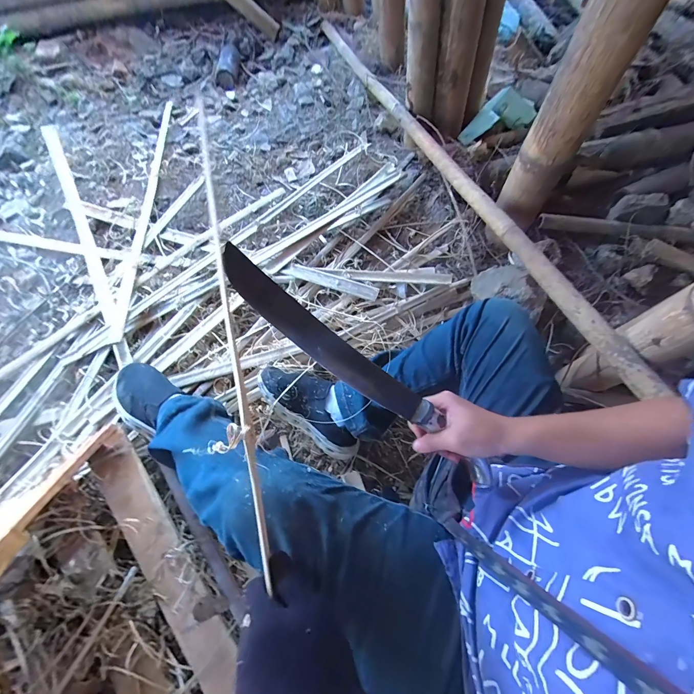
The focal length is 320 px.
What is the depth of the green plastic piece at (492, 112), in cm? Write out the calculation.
Opposite edges: (464, 145), (521, 96)
Physical size ~ 23.6 cm
Apparent size = sqrt((521 - 464)**2 + (145 - 96)**2) = 75 px
Depth = focal length * physical size / apparent size = 320 * 23.6 / 75 = 100.7 cm
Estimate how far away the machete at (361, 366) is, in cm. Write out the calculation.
Opposite edges: (222, 260), (488, 475)
Physical size ~ 38.3 cm
Apparent size = sqrt((488 - 222)**2 + (475 - 260)**2) = 342 px
Depth = focal length * physical size / apparent size = 320 * 38.3 / 342 = 35.8 cm
